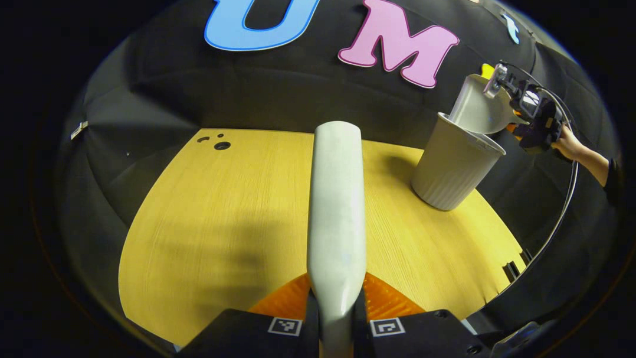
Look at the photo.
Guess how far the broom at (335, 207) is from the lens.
roughly 12.0 centimetres

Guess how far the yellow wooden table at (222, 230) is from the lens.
roughly 32.4 centimetres

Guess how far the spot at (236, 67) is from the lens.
roughly 45.0 centimetres

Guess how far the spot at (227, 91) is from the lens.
roughly 51.6 centimetres

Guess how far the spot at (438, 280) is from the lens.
roughly 28.2 centimetres

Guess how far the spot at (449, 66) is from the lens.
roughly 44.2 centimetres

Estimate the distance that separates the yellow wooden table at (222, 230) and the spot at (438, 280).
roughly 46.1 centimetres

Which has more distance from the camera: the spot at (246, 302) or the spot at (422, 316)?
the spot at (246, 302)

